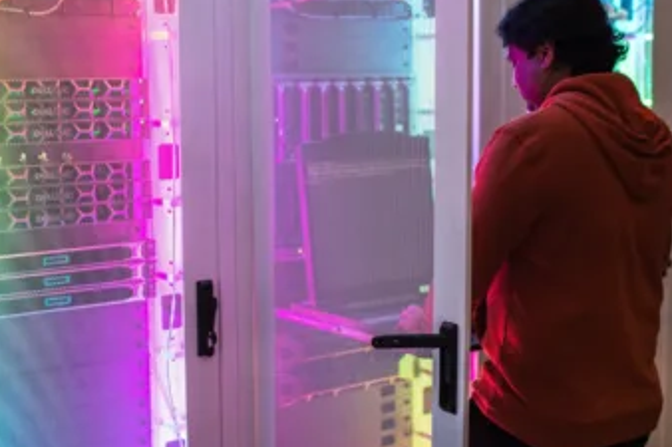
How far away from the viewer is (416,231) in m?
2.41

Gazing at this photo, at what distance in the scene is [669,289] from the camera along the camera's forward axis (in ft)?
11.6

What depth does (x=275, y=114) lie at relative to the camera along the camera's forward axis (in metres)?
2.54

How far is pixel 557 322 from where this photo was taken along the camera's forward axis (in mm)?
2076

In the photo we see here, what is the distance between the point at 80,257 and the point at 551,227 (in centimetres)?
102

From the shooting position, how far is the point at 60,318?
2.40 meters

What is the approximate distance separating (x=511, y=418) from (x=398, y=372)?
2.23ft

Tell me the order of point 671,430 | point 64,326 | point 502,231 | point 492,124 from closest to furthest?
point 502,231, point 64,326, point 492,124, point 671,430

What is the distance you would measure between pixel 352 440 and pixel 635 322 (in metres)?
0.88

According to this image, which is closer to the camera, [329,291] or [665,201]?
[665,201]

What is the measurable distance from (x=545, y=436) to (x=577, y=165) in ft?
1.67

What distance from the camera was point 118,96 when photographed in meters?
2.42

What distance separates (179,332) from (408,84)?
80cm

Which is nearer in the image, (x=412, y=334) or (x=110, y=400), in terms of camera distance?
(x=412, y=334)

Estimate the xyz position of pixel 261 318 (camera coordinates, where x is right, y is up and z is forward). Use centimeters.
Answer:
(-18, -22, 262)

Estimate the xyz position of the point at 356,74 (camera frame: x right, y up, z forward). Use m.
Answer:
(0.05, 0.35, 2.60)

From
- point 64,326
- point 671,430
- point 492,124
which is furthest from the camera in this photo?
point 671,430

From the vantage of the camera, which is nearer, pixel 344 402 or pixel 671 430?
pixel 344 402

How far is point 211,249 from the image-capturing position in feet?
8.28

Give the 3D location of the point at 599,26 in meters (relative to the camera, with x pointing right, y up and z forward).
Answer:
(0.50, 0.37, 2.17)

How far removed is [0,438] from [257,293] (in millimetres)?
665

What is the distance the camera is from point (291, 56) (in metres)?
2.55

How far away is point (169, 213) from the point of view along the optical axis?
2510 millimetres
